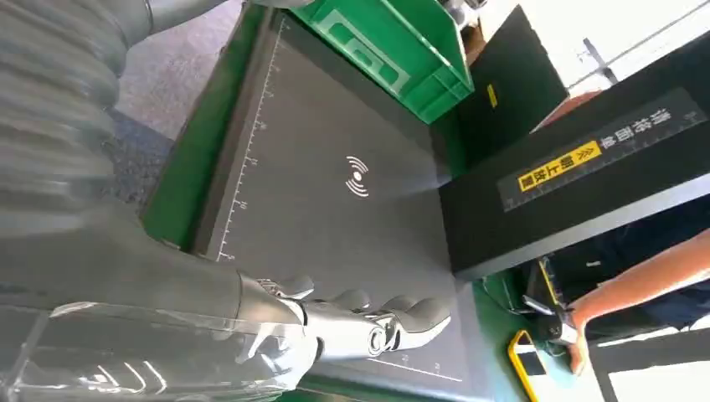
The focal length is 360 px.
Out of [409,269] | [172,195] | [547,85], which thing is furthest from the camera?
[547,85]

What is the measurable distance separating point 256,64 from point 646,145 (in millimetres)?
419

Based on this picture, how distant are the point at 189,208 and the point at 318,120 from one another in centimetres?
19.5

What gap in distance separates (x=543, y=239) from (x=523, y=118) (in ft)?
1.115

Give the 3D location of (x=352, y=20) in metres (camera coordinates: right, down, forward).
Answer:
(-0.006, -0.296, 0.584)

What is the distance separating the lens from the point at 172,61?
1.313 meters

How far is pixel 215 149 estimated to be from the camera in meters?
0.346

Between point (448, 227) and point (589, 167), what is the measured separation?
200mm

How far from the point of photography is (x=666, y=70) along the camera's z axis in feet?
1.206

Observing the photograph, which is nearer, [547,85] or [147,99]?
[547,85]

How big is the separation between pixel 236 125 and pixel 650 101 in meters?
0.421

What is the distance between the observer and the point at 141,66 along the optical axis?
1213mm

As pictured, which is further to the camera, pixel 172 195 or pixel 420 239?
pixel 420 239

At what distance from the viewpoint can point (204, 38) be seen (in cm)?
148.7

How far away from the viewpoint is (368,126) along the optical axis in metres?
0.522

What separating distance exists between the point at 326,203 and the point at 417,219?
17.1cm

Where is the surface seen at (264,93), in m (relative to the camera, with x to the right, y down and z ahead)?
(-0.097, -0.118, 0.389)

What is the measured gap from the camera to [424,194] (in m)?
0.553

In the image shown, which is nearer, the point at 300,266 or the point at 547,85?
the point at 300,266

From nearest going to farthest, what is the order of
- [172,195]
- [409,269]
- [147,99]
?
[172,195]
[409,269]
[147,99]

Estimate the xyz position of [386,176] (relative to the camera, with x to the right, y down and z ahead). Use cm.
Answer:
(4.2, -3.7, 49.5)

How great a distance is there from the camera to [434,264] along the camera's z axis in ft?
1.580

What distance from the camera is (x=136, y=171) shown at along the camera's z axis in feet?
3.459
